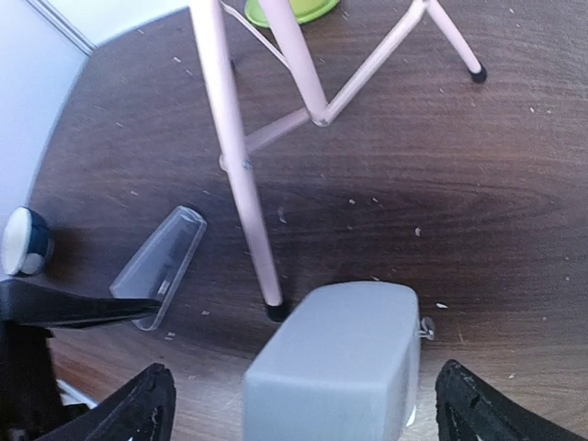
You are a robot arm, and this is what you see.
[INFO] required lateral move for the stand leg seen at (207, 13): Left
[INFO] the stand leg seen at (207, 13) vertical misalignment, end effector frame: 12.5 cm up
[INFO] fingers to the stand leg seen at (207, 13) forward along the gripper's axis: 7.8 cm
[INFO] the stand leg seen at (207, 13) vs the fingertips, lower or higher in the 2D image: Higher
